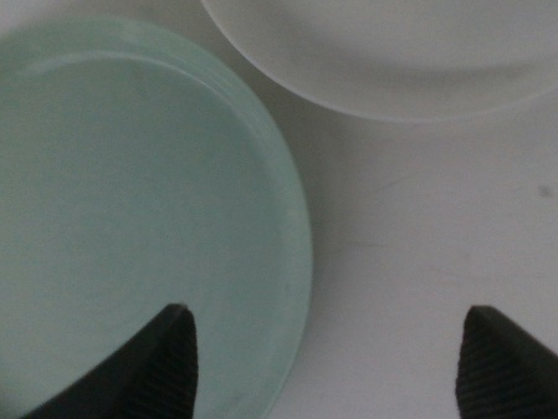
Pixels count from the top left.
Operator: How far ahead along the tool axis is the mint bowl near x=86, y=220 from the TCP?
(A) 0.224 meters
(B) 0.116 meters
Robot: B
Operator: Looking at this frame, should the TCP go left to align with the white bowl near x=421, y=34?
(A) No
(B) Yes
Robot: A
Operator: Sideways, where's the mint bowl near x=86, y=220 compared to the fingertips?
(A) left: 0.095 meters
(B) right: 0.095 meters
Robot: A
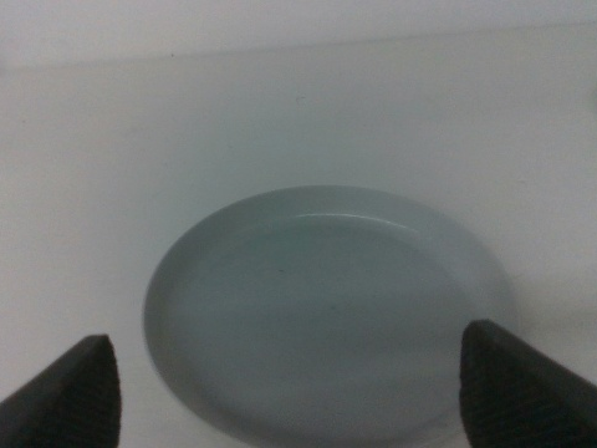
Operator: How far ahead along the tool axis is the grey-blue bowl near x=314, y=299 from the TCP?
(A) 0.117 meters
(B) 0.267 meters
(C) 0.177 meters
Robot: C
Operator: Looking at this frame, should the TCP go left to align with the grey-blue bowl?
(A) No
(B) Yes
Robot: A
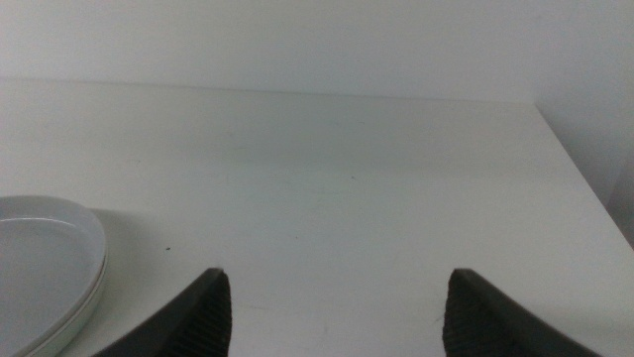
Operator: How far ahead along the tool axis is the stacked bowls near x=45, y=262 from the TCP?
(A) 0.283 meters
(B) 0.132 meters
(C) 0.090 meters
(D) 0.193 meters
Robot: D
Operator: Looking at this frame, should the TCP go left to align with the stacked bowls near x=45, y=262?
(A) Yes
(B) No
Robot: A
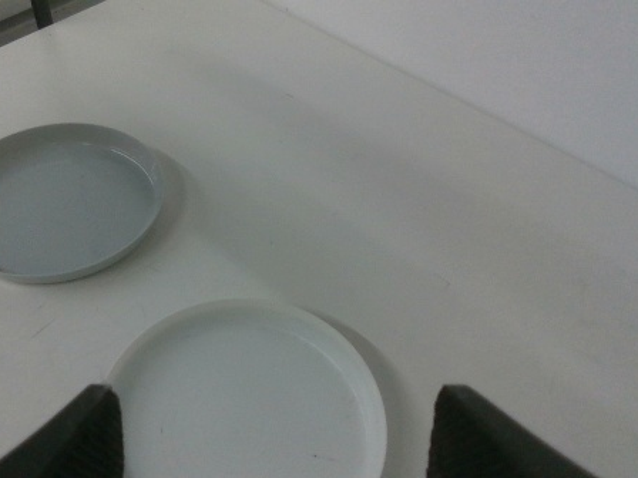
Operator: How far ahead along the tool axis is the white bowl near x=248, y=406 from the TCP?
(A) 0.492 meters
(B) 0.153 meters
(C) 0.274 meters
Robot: C
